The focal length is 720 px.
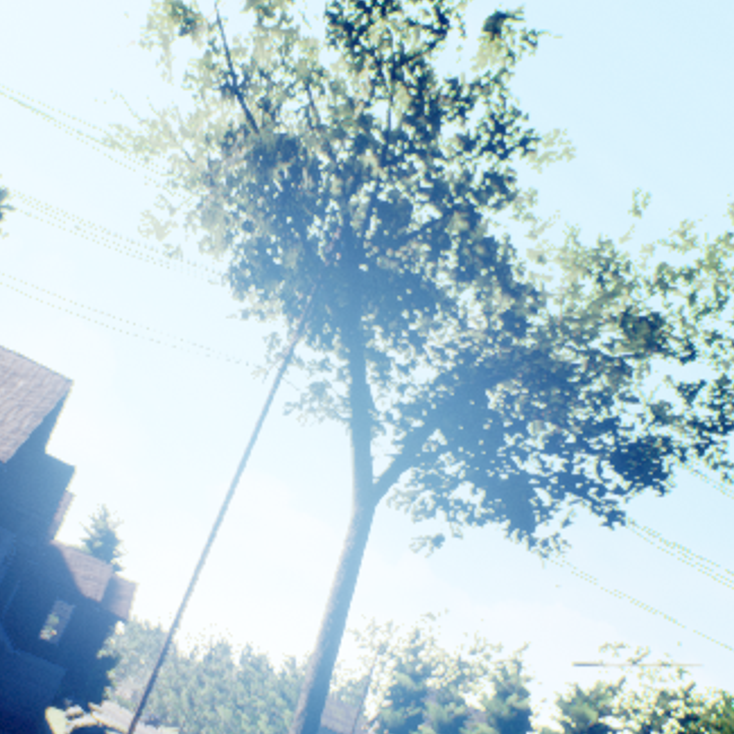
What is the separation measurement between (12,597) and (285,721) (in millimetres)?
36992

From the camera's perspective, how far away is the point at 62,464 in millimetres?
20358

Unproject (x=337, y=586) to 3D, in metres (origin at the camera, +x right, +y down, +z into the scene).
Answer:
(-0.71, 4.94, 15.65)

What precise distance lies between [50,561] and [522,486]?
2641 cm

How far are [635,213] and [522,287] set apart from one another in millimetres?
3652

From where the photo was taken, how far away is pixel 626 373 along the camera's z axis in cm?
2132

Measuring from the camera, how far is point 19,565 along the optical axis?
89.9ft

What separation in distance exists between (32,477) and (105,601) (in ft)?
56.8

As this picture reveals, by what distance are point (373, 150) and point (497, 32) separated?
4984 mm

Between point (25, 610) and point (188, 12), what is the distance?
26313mm

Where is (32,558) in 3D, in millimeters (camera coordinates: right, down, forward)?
(-13935, 7999, 27517)

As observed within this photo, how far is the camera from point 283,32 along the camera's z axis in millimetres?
18743

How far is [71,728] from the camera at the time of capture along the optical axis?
33.9 meters

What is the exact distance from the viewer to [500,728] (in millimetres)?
37575

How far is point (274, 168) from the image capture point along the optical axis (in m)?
20.5

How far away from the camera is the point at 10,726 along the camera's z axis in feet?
95.1

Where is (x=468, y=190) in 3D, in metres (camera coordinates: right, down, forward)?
(1.96, -3.53, 16.38)

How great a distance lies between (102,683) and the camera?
48.5 meters
